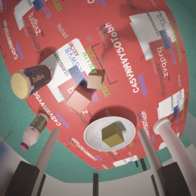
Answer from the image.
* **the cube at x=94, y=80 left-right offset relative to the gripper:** 12 mm left
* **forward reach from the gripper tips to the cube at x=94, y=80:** 159 mm
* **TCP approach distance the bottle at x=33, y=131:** 96 mm
